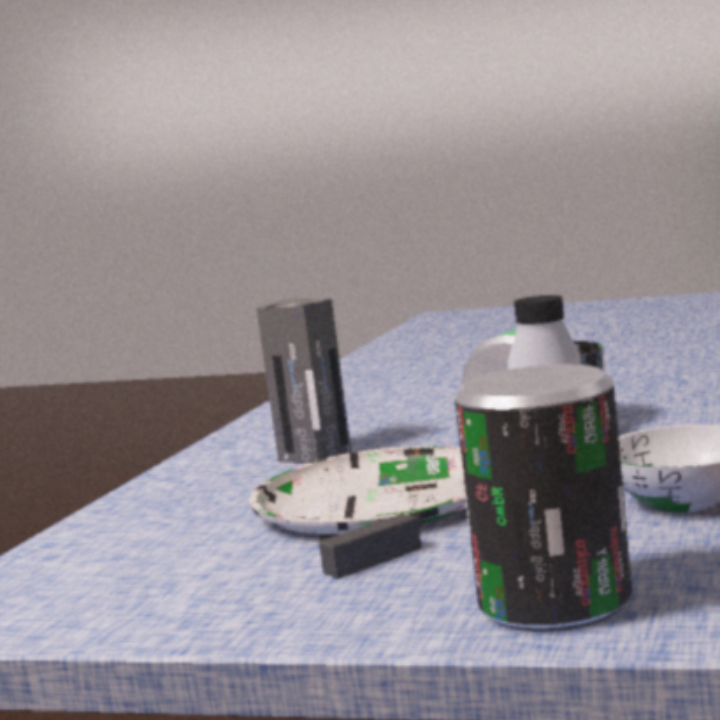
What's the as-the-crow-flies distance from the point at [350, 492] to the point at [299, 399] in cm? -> 11
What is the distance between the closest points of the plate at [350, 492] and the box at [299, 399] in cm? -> 4
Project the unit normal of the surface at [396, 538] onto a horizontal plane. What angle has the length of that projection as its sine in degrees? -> 90
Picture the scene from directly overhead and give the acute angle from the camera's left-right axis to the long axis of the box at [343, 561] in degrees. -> 35
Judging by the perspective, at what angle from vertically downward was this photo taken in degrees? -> 80
